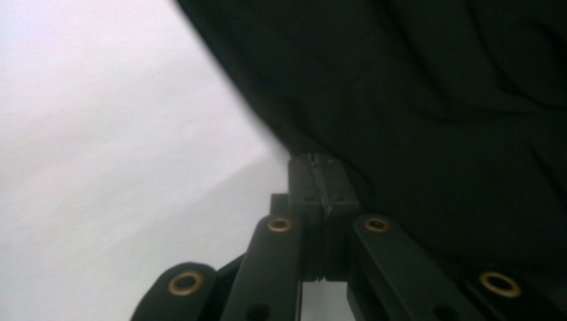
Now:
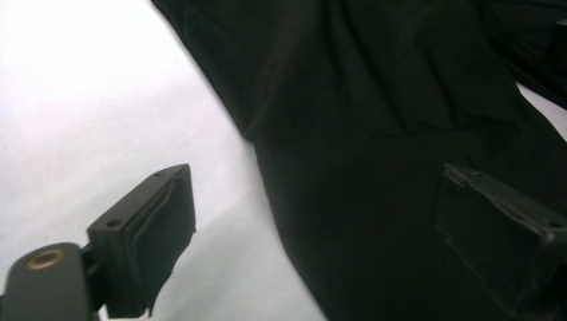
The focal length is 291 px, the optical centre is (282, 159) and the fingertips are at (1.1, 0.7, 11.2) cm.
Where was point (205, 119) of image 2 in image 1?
[205, 98]
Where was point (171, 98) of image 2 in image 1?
[165, 73]
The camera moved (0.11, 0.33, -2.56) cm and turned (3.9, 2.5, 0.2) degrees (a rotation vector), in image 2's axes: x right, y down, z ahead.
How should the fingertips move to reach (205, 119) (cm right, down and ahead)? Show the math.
In image 1: (205, 98)
Lens distortion: small
With the camera's turn undone = (205, 98) rotated by (-3.9, -2.5, -0.2) degrees = (192, 118)
Disparity in x = 192 − 205 = -13 px
Pixels from centre = 192 − 282 = -90 px
Depth = (focal length × move right − pixels from centre × move ahead) ÷ disparity = (291 × 0.11 − (-90) × (-2.56)) ÷ (-13) = (32.01 − 230.4) ÷ (-13) = -198.39 ÷ (-13) = 15.3 cm
Right of the camera = (x − centre x) × depth ÷ focal length = (205 − 282) × 15.3 ÷ 291 = -4.0 cm
Down from the camera = (y − centre y) × depth ÷ focal length = (119 − 159) × 15.3 ÷ 291 = -2.1 cm
From the fingertips = (right, down, depth) − fingertips = (-4.0, -2.1, 15.3) − (1.1, 0.7, 11.2) = (-5.1, -2.8, 4.1) cm
Between the fingers? no
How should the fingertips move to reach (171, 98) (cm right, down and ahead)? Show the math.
In image 1: (165, 73)
Lens distortion: small
With the camera's turn undone = (165, 73) rotated by (-3.9, -2.5, -0.2) degrees = (152, 93)
Disparity in x = 152 − 171 = -19 px
Pixels from centre = 152 − 282 = -130 px
Depth = (focal length × move right − pixels from centre × move ahead) ÷ disparity = (291 × 0.11 − (-130) × (-2.56)) ÷ (-19) = (32.01 − 332.8) ÷ (-19) = -300.79 ÷ (-19) = 15.8 cm
Right of the camera = (x − centre x) × depth ÷ focal length = (171 − 282) × 15.8 ÷ 291 = -6.0 cm
Down from the camera = (y − centre y) × depth ÷ focal length = (98 − 159) × 15.8 ÷ 291 = -3.3 cm
From the fingertips = (right, down, depth) − fingertips = (-6.0, -3.3, 15.8) − (1.1, 0.7, 11.2) = (-7.1, -4.0, 4.6) cm
Between the fingers? no
